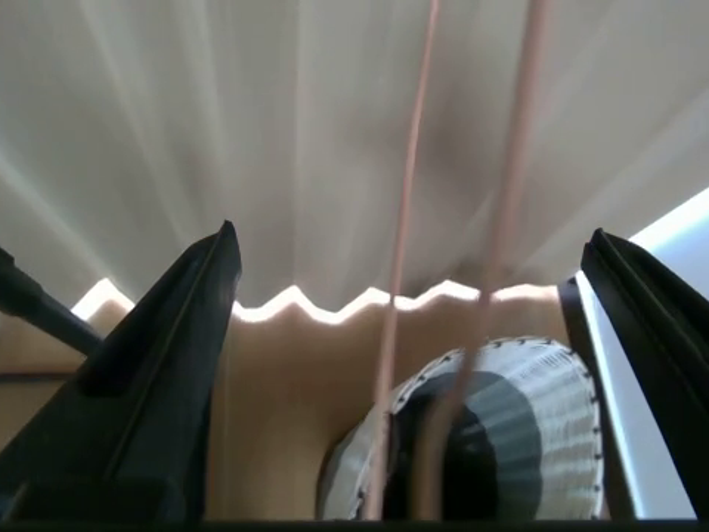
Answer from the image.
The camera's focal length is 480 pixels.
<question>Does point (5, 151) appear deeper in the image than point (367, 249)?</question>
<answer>no</answer>
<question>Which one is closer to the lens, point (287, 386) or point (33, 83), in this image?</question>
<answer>point (33, 83)</answer>
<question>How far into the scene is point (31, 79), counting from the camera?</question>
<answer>~0.438 m</answer>
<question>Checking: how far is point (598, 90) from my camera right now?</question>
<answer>~0.507 m</answer>
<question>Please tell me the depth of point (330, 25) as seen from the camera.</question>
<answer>~0.399 m</answer>
